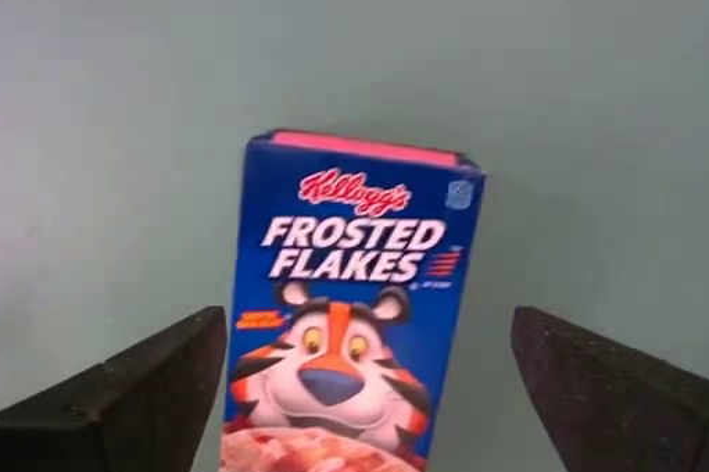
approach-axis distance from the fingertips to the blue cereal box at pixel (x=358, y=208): 1in
